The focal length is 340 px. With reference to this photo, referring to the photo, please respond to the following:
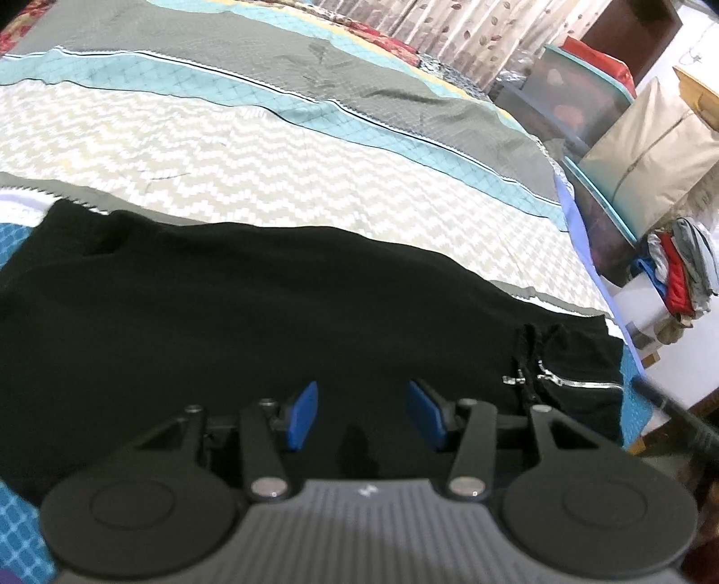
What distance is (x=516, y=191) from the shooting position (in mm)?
666

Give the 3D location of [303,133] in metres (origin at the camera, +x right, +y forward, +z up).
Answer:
(-0.094, 0.430, 0.253)

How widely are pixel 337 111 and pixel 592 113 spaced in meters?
0.940

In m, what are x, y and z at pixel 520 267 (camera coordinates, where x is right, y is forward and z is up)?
(0.221, 0.452, 0.061)

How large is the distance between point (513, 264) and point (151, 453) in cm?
47.9

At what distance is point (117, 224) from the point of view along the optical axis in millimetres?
181

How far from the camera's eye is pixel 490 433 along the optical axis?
0.259 feet

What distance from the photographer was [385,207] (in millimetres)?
384

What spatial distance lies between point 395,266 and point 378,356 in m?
0.085

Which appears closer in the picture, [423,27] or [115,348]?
[115,348]

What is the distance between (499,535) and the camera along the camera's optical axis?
0.148 ft

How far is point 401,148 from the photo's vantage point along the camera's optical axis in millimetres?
534

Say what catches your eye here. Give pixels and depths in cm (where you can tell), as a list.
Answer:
- bed stand storage boxes (579, 99): 84.1 cm
- beige bag (647, 148)
- bed cover (269, 148): 36.5 cm

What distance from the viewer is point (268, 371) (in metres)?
0.186

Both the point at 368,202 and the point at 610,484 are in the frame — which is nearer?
the point at 610,484

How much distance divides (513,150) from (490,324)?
0.608 meters

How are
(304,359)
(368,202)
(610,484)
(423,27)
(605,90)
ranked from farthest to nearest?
(423,27) → (605,90) → (368,202) → (304,359) → (610,484)

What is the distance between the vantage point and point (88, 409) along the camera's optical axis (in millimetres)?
119
